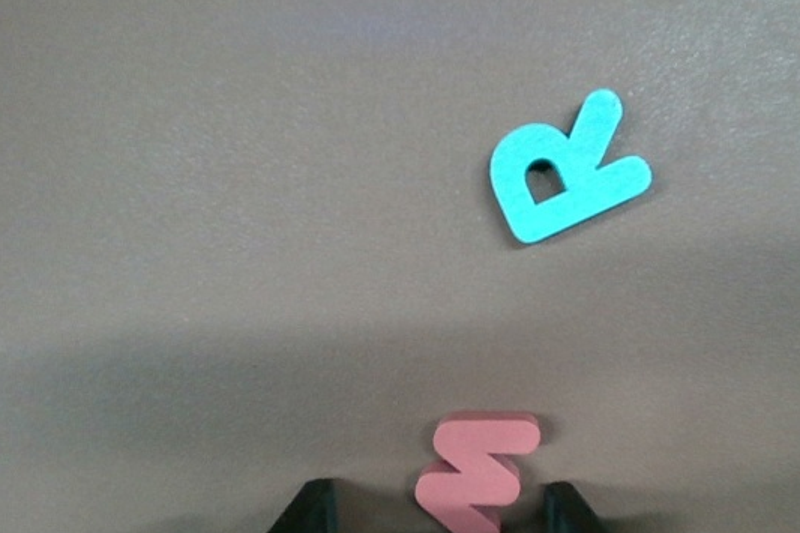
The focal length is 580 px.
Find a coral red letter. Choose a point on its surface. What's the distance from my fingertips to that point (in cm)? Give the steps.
Where the fingertips would meet: at (442, 499), depth ≈ 16.4 cm
Coral red letter: at (478, 478), depth ≈ 14.2 cm
Forward = object depth − fingertip depth = 14.2 − 16.4 = -2.2 cm
Right of the fingertips ≈ 1.0 cm
Down from the fingertips ≈ -1.3 cm
Straight-line distance = √(forward² + right² + down²) = √((-2.2)² + 1.0² + (-1.3)²) = 2.7 cm
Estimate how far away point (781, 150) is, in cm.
13.7
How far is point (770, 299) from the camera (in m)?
0.141
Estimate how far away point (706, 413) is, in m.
0.145
